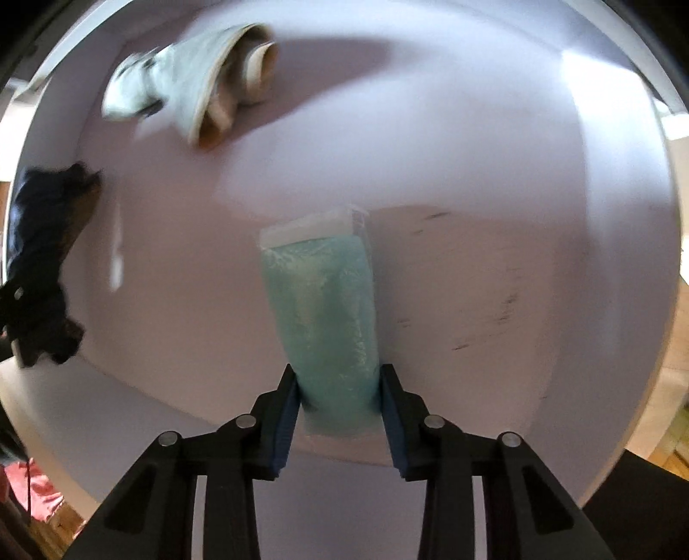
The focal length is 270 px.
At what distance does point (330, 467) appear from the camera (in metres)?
0.137

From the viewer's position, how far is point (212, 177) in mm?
111

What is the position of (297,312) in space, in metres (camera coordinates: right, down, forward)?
(-0.014, 0.004, 0.089)

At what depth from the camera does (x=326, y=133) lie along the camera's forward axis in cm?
10.3

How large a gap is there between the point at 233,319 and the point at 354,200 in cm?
8.0

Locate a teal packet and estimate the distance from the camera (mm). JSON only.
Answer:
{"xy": [321, 302], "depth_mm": 86}

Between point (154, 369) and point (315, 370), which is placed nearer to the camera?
point (315, 370)

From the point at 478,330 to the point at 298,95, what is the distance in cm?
14.3

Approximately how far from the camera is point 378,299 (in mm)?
115

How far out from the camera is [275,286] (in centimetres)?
8.8

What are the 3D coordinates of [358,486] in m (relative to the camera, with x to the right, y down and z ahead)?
(0.012, 0.117, 0.136)

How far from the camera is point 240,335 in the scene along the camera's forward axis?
0.125m

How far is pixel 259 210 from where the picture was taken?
4.43 inches

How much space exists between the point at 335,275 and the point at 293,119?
3.23 inches

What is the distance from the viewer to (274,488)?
14.1 centimetres

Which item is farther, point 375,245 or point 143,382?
point 143,382

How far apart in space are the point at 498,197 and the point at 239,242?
124 millimetres
